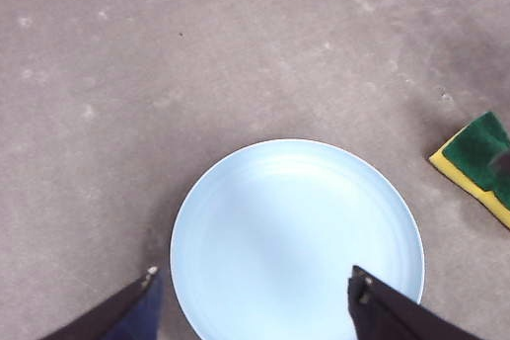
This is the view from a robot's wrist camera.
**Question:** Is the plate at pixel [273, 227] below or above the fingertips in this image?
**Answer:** above

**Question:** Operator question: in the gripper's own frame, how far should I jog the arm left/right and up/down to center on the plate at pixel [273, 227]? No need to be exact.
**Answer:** 1 centimeter to the right, 9 centimeters down

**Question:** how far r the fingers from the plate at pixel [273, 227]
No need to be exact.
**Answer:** 26 centimeters

